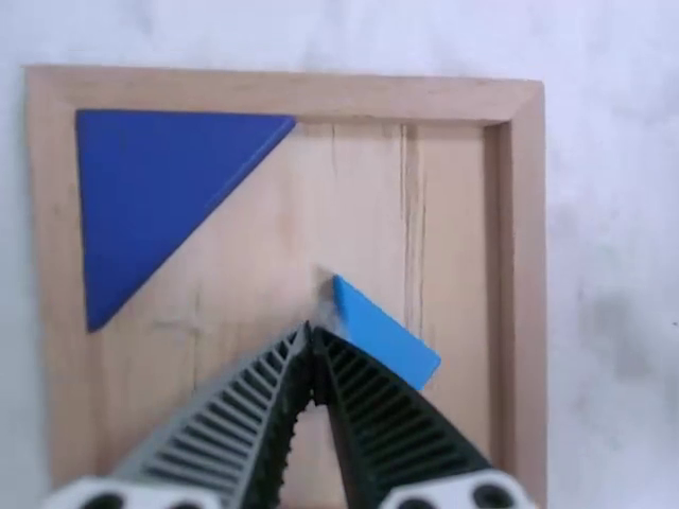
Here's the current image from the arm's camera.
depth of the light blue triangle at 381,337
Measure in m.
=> 0.123 m
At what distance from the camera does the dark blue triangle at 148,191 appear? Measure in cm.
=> 11.0 cm
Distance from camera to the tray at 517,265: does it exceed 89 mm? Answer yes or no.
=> Yes
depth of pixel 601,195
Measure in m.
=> 0.137 m
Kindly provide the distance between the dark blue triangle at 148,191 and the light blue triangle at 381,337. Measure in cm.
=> 6.7 cm
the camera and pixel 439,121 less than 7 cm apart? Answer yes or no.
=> No
